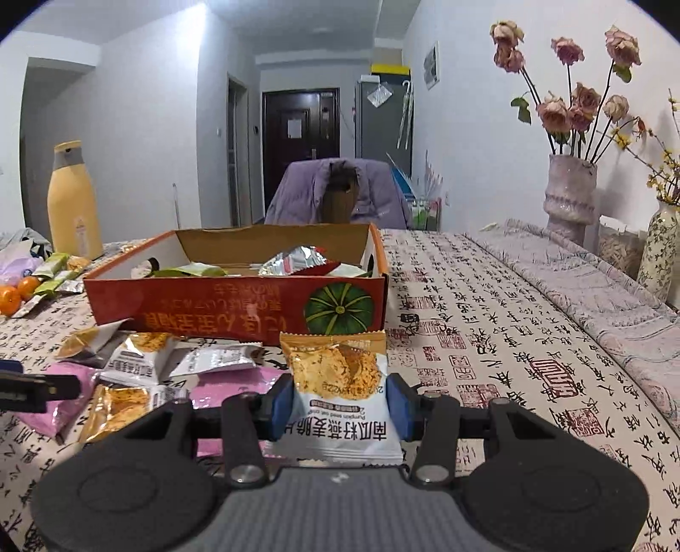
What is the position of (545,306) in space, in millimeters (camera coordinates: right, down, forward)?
(275, 0, 363)

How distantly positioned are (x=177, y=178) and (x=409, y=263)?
108.65 inches

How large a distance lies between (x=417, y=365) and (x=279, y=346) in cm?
12.5

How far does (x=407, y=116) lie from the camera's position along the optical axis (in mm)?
2636

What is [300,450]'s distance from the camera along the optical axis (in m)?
0.115

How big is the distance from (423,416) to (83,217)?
806 mm

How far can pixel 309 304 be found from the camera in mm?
262

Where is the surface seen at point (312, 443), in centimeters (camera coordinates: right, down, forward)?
(-1.1, 5.4, 11.6)

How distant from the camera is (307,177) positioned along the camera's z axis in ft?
4.018

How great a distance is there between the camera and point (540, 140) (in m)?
0.793

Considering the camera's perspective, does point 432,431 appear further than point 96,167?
No

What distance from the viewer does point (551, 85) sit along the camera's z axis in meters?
0.641

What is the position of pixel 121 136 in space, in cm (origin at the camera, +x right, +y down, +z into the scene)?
(-213.6, -165.7, 219.6)

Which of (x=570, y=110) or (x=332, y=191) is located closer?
(x=570, y=110)

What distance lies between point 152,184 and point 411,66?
2.780m

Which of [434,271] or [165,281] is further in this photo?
[434,271]

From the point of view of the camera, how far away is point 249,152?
150.88 inches

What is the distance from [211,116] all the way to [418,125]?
200.6cm

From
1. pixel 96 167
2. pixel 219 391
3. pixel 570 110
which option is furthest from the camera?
pixel 96 167

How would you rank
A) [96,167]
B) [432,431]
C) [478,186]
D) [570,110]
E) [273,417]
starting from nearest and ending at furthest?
[432,431] → [273,417] → [570,110] → [478,186] → [96,167]

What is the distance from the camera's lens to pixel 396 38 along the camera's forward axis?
8.672 ft

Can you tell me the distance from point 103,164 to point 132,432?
11.658 ft

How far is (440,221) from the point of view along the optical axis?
6.635 ft
